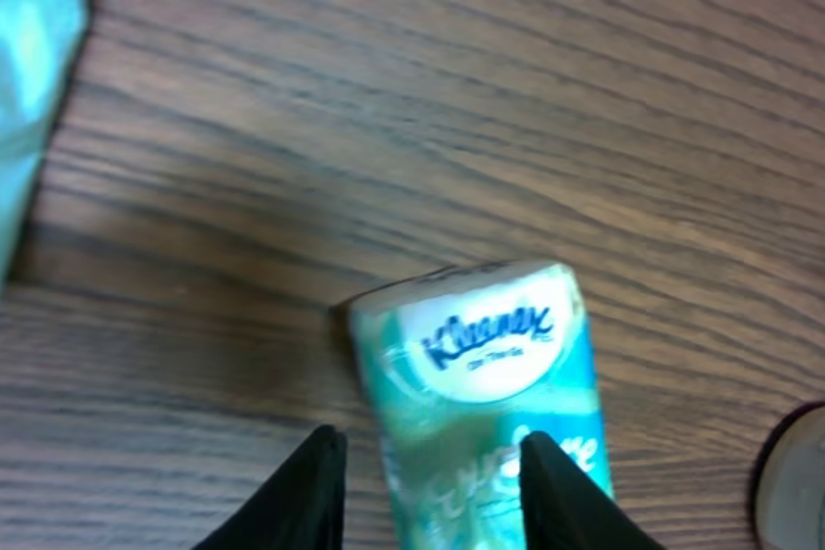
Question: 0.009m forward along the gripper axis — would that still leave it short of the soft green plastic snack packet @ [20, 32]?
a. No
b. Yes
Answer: b

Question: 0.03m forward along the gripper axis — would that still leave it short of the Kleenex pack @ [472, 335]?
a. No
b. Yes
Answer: a

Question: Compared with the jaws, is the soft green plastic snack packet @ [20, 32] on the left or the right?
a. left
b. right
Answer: a

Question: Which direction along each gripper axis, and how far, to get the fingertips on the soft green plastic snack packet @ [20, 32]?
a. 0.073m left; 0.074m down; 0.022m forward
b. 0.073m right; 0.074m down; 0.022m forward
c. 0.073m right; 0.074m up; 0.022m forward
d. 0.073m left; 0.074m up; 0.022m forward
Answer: d

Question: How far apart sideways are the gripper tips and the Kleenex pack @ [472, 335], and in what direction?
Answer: 0.005m right.

